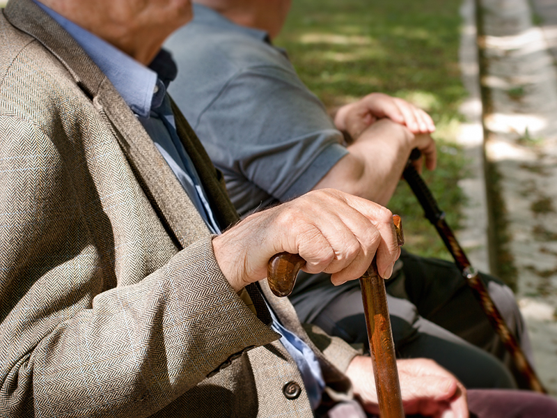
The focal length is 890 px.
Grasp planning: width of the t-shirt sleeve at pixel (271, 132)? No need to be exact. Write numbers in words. Seventeen centimetres
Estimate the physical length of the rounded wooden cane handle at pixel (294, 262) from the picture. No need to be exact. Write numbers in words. Thirteen centimetres
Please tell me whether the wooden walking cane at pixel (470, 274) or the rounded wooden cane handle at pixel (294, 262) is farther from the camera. The wooden walking cane
